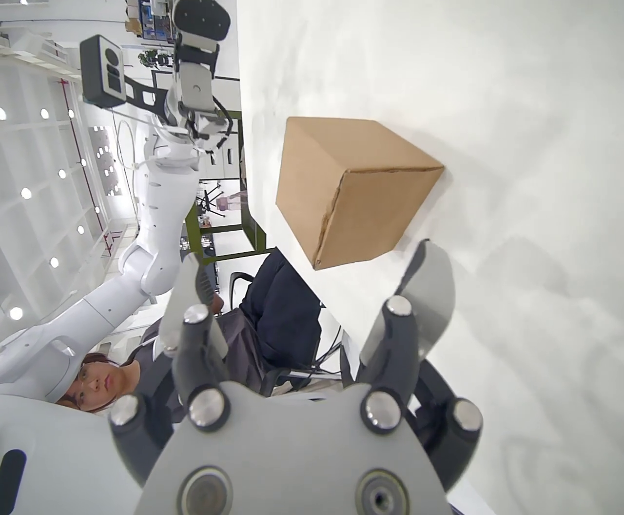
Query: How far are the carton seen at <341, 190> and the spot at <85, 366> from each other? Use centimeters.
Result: around 91.6 centimeters
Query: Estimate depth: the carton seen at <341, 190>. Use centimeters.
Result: around 12.6 centimeters
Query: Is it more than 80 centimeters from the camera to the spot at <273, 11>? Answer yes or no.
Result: no
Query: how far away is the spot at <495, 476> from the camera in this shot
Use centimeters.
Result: around 14.1 centimeters
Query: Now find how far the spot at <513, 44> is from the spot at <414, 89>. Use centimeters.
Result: around 6.2 centimeters
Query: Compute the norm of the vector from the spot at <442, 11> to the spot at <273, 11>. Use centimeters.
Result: around 30.9 centimeters
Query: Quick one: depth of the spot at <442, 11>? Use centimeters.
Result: around 12.5 centimeters
